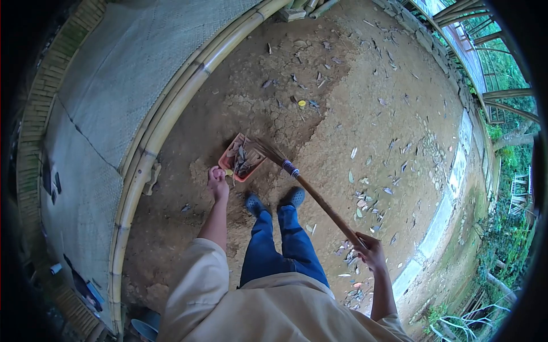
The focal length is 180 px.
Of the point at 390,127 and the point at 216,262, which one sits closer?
the point at 216,262

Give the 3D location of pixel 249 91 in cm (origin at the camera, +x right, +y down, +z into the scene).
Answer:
(-21.3, -65.4, 124.4)

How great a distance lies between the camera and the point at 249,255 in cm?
68.8

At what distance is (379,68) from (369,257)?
1.812 meters

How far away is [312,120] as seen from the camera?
1.303 metres

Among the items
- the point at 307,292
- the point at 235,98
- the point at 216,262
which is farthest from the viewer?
the point at 235,98

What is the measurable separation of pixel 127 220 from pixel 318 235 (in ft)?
4.576

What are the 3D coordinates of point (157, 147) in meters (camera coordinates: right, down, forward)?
(-0.525, -0.122, 0.636)

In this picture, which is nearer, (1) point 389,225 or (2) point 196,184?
(2) point 196,184

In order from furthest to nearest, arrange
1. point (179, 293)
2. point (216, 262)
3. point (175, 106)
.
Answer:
1. point (175, 106)
2. point (216, 262)
3. point (179, 293)

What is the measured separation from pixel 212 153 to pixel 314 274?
1068 mm

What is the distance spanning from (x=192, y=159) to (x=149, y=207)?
1.862 feet

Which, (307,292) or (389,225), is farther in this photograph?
(389,225)

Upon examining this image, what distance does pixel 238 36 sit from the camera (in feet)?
2.085

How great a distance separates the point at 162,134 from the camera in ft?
2.038

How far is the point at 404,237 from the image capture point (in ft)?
5.180

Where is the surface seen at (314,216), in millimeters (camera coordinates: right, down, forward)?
(303, 329, 1384)

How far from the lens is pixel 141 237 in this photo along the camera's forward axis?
118.0 cm

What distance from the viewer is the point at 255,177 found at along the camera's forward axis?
1287mm

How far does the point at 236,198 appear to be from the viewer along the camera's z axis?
1.307 metres

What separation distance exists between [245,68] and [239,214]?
1184 millimetres

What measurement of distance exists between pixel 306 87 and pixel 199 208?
1.313m

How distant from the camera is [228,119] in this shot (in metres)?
1.247
